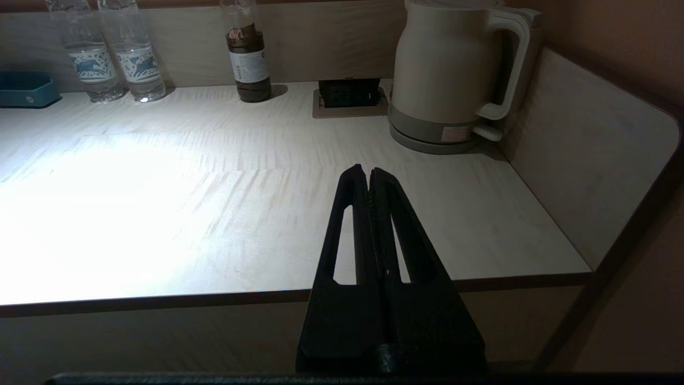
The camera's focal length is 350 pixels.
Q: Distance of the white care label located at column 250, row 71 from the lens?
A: ~24 in
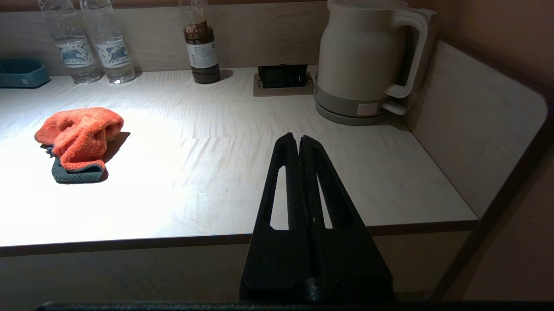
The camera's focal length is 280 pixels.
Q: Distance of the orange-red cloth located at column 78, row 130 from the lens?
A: ~16 in
